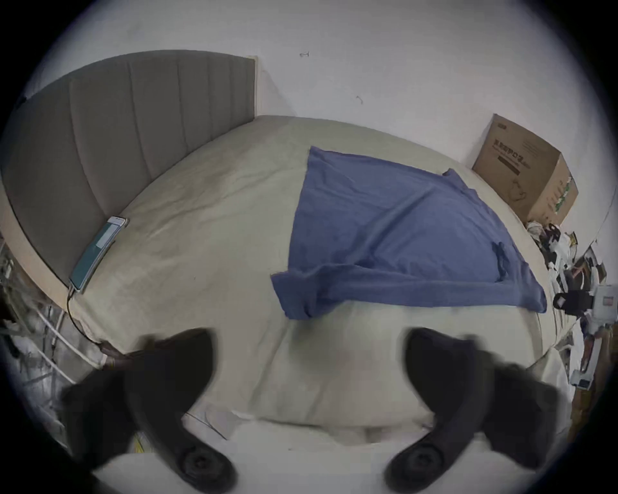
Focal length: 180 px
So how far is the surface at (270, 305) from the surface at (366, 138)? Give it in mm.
approx 773mm
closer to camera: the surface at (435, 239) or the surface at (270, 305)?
It's the surface at (270, 305).
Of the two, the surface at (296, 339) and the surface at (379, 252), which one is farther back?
I think the surface at (379, 252).
